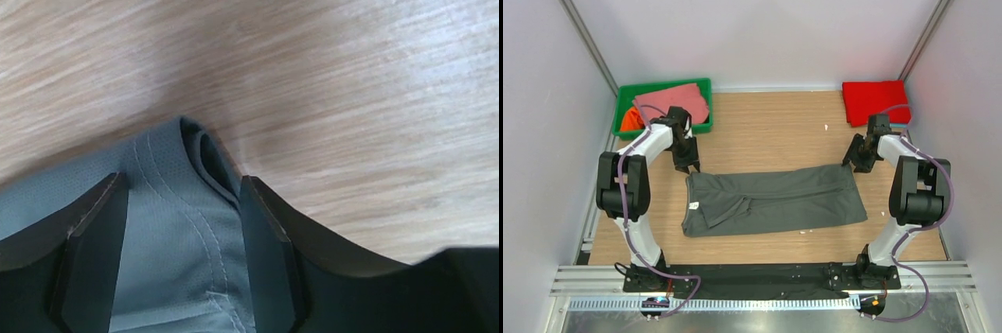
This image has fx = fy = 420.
**What side-to-side motion aligns the claw with the stitched hem @ (201, 229)?**
right 0.3 inches

